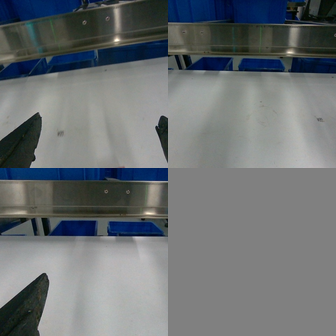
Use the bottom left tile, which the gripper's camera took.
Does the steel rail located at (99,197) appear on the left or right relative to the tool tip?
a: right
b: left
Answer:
b
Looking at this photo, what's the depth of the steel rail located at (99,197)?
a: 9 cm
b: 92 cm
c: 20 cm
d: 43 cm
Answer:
d
